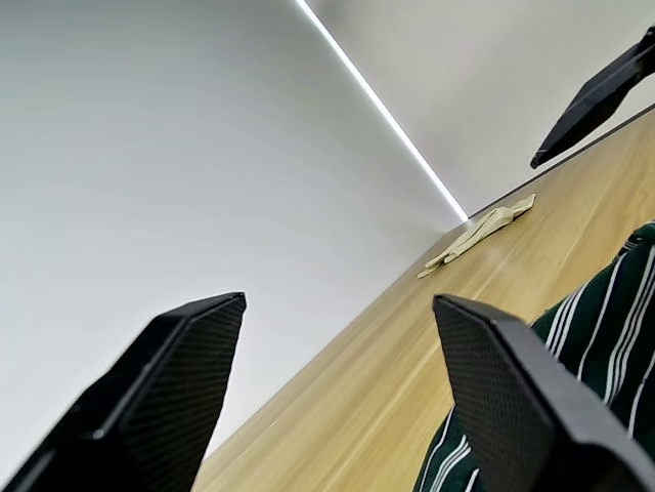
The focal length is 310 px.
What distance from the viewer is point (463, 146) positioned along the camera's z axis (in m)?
0.98

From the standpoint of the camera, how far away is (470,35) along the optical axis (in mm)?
817

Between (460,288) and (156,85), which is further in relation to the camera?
(156,85)

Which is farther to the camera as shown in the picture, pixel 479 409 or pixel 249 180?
pixel 249 180

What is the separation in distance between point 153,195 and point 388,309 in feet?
1.92

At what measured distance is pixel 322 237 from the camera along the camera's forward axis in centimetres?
84.8

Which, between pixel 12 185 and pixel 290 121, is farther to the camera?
pixel 290 121

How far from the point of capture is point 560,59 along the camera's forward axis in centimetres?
72.6

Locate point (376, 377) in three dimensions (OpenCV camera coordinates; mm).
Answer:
(63, 158, 444)

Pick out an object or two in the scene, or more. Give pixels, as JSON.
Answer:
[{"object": "striped cloth", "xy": [603, 327]}]

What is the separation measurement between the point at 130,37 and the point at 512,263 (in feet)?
3.24

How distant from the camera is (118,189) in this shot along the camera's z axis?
0.65 metres

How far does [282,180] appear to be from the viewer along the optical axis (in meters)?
0.84

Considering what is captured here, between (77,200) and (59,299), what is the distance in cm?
19.8

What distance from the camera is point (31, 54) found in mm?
641

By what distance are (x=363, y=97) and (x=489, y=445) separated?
1.14m

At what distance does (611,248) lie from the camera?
12.86 inches

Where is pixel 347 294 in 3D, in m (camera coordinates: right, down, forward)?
(0.041, 0.075, 0.835)
